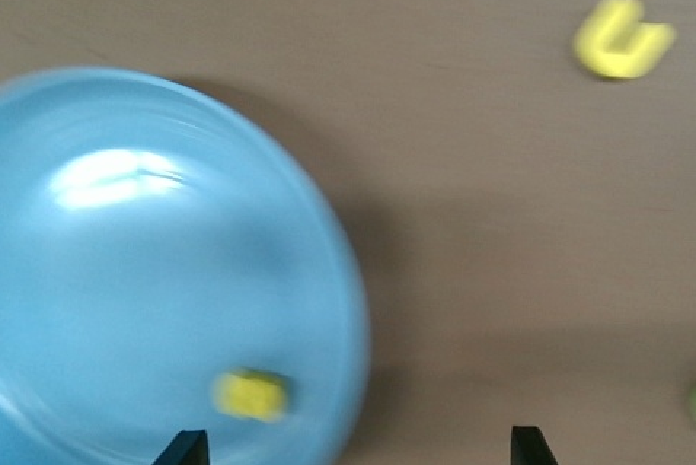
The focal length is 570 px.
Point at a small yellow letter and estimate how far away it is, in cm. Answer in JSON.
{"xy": [249, 394], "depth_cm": 23.8}
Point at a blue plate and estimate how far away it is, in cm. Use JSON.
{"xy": [89, 299], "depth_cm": 24.6}
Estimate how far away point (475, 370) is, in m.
0.239
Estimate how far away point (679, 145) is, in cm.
21.5
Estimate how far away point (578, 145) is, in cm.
21.9
